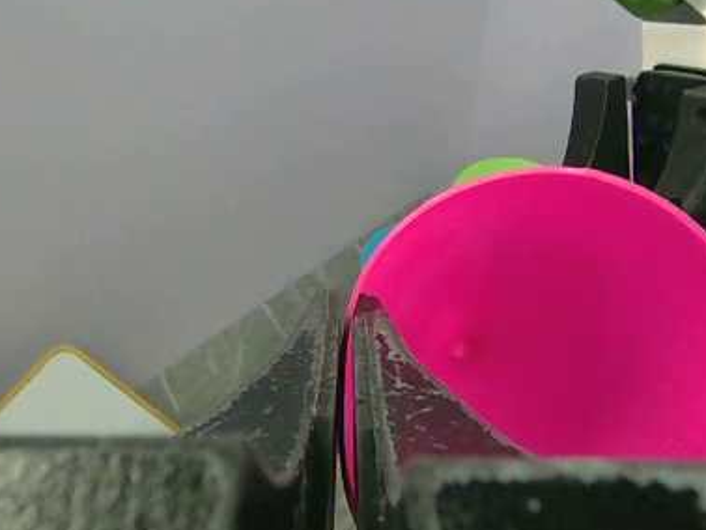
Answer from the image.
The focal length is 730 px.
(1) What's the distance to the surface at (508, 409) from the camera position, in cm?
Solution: 18.6 centimeters
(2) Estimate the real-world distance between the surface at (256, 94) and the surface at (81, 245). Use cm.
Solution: 22.0 centimeters
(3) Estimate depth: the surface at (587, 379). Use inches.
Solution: 6.9 inches
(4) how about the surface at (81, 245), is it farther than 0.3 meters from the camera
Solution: yep
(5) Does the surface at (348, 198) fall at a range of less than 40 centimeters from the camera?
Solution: nope
